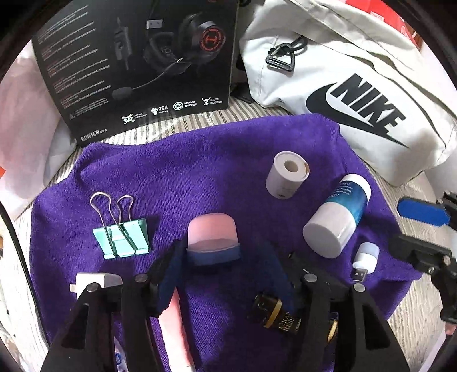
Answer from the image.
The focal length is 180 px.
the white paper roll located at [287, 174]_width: 2.7 centimeters
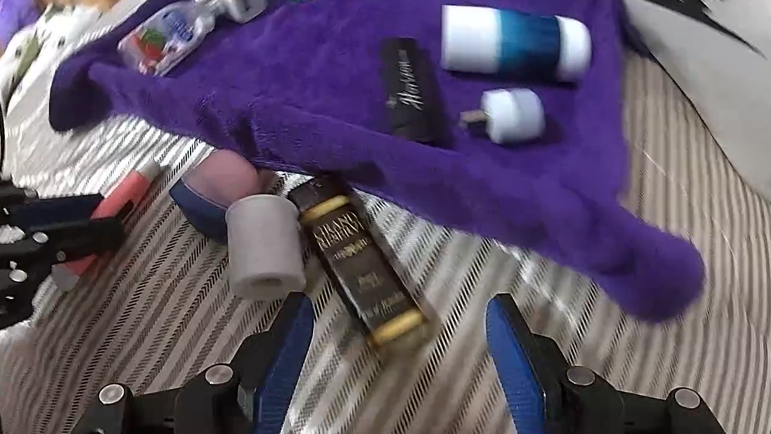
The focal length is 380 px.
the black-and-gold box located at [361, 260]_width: 2.3 centimeters
